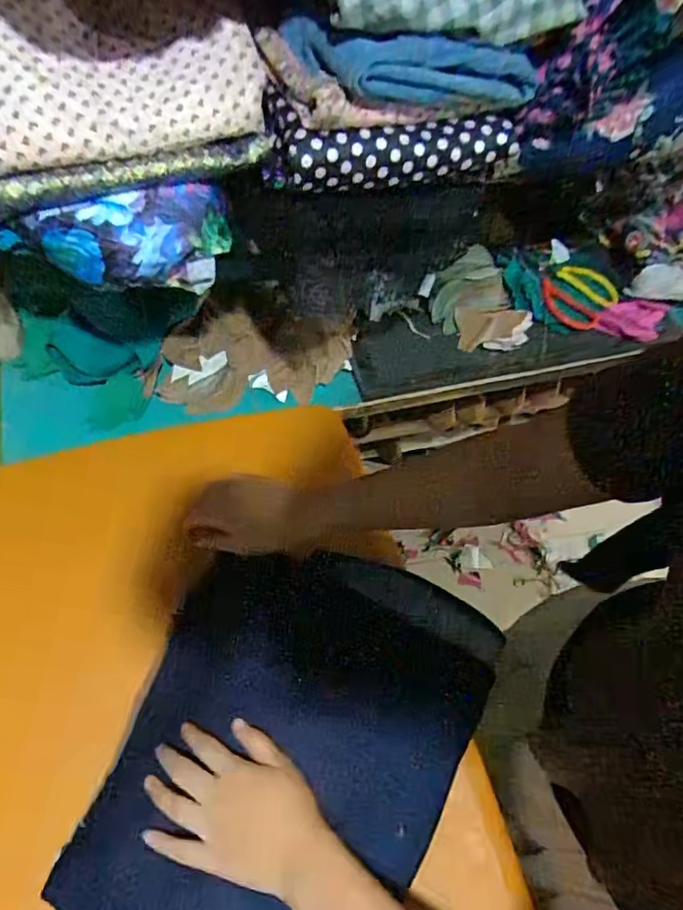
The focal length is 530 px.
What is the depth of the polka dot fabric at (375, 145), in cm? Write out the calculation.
Opposite edges: (264, 120), (519, 155)
True size ≈ 24.6 cm
Size in the image = √((519 − 264)² + (155 − 120)²) = 257 px
Depth = focal length × true size / size in the image = 530 × 24.6 / 257 = 50.7 cm
